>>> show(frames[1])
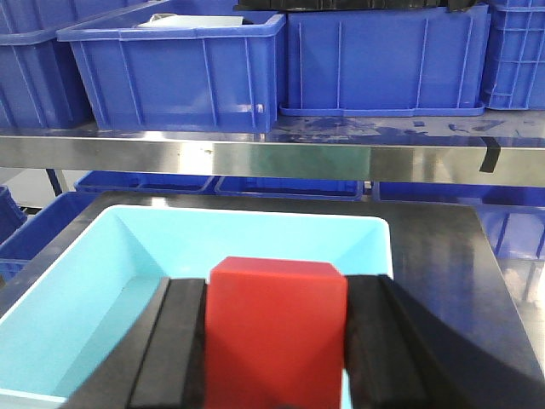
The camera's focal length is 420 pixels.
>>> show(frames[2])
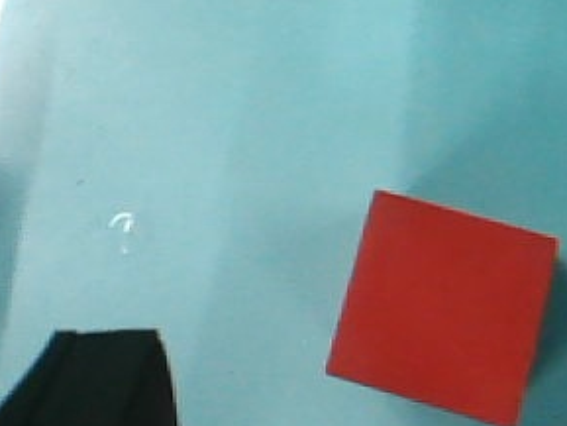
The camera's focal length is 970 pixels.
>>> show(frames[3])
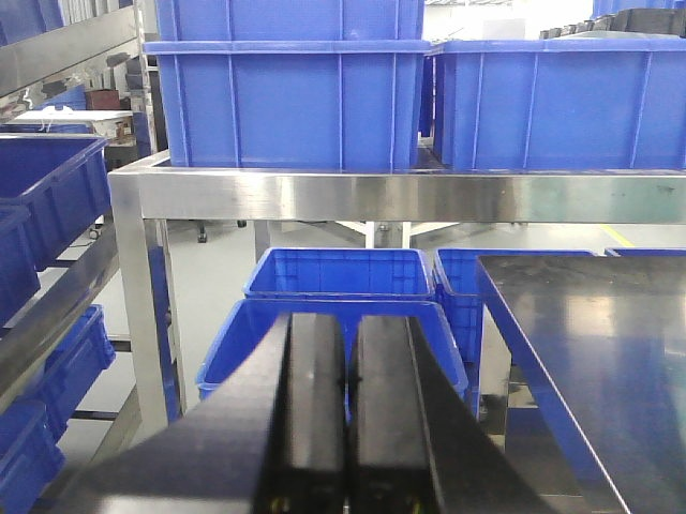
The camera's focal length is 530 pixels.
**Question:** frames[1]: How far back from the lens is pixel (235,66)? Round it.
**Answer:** 65 cm

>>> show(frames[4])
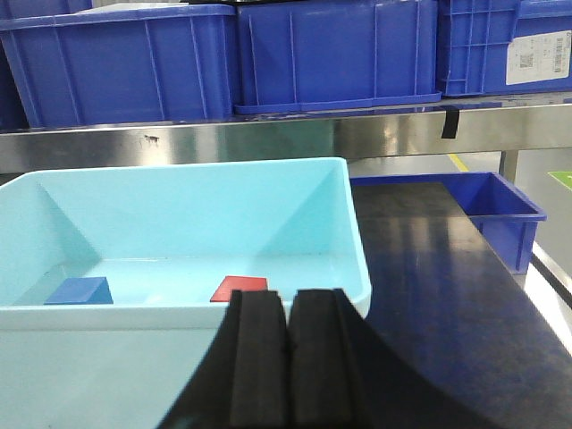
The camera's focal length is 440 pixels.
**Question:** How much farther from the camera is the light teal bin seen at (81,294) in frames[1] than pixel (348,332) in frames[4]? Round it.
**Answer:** 34 cm

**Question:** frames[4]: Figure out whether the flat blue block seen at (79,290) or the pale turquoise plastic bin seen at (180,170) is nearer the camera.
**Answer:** the flat blue block

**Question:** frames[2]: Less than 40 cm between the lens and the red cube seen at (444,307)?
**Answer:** yep

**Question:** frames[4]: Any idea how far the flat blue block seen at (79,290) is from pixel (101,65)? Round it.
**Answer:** 43 cm

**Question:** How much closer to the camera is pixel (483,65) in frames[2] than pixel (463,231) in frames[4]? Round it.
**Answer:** 26 cm

